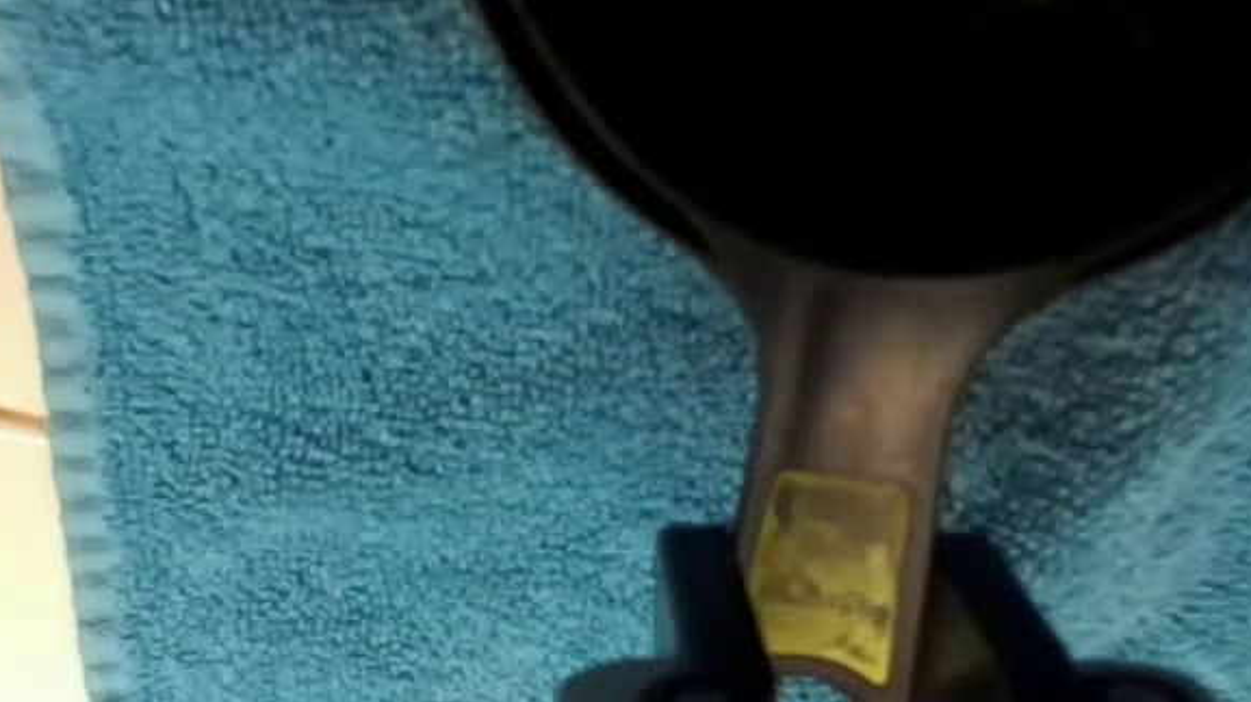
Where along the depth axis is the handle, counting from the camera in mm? Approximately 154 millimetres
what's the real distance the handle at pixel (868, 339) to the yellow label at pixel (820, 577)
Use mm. Approximately 25 millimetres
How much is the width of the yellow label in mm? Approximately 15 millimetres
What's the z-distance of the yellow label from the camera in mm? Approximately 163 millimetres
